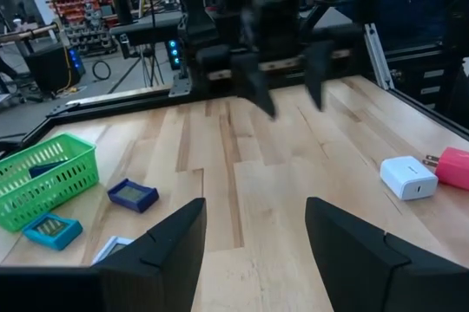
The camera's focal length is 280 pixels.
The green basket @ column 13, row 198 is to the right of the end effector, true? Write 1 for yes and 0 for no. 0
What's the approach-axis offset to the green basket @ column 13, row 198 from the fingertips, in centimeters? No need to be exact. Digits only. 20
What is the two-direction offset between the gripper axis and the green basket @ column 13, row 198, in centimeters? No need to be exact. 27 left; 10 down
